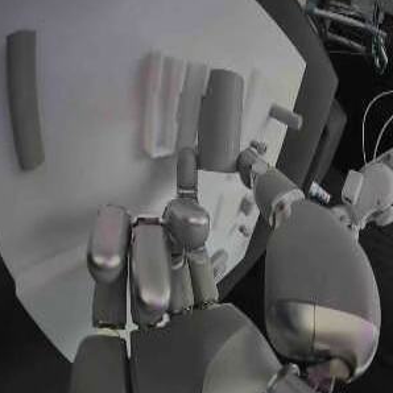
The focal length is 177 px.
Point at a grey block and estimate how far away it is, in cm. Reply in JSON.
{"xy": [220, 119], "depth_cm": 11.9}
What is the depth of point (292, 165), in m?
0.444
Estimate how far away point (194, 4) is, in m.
0.093
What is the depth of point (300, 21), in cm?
19.5
